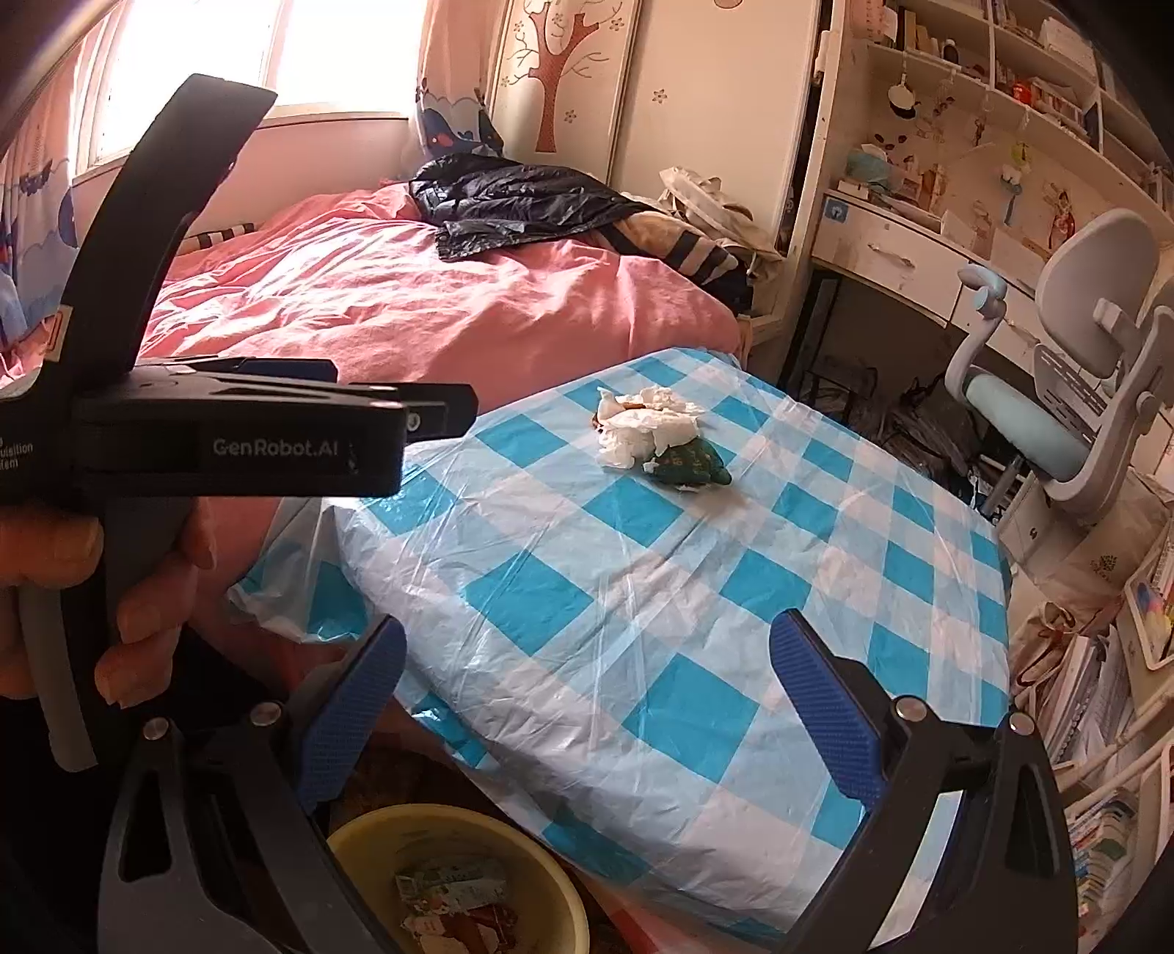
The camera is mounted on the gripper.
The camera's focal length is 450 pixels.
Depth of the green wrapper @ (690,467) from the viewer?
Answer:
33.5 centimeters
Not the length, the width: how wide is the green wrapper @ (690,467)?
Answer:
3.5 centimeters
